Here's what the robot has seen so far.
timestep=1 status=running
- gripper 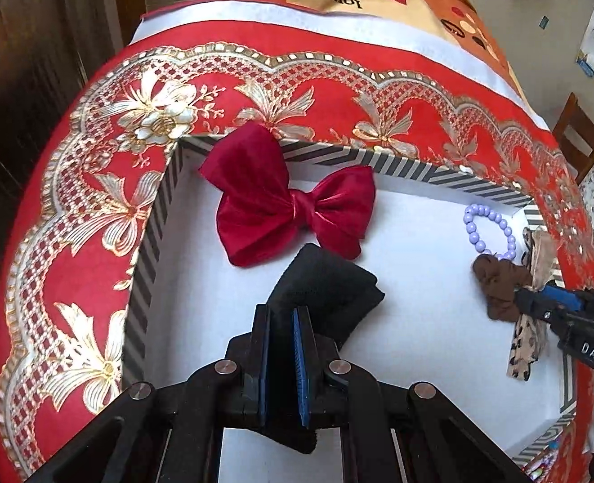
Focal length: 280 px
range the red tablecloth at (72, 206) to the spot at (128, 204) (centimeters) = 5.0
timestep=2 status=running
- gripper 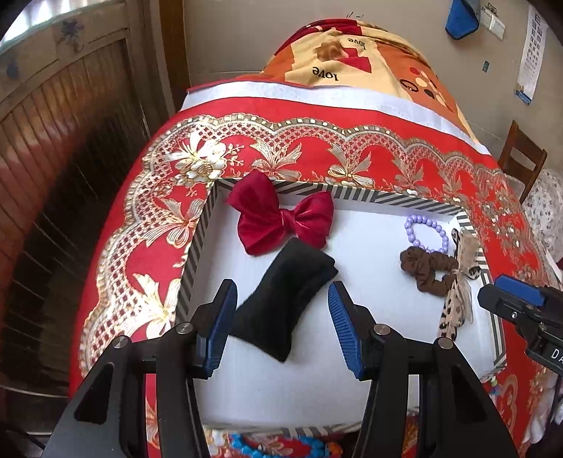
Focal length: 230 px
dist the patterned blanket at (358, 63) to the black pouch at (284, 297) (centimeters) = 46.5
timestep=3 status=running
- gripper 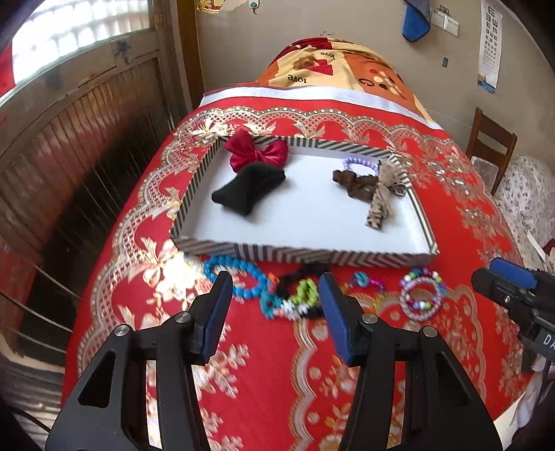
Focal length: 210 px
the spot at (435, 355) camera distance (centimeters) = 5.1
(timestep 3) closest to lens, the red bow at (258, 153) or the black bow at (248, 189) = black bow
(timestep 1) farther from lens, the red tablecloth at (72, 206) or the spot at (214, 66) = spot at (214, 66)
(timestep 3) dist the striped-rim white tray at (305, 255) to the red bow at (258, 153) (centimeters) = 20.2
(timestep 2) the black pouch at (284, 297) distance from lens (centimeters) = 16.4
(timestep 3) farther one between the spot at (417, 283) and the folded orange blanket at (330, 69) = folded orange blanket at (330, 69)
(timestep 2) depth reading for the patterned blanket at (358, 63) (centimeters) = 35.5
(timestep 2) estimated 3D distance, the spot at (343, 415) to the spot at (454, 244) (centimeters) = 25.4
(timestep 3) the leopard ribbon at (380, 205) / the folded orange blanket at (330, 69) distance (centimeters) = 47.2
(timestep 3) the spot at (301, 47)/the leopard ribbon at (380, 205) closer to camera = leopard ribbon at (380, 205)
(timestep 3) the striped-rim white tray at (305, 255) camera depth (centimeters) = 22.4
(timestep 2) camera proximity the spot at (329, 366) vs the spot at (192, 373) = spot at (192, 373)
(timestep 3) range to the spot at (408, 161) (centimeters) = 39.4
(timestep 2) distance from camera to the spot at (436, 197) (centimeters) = 30.0
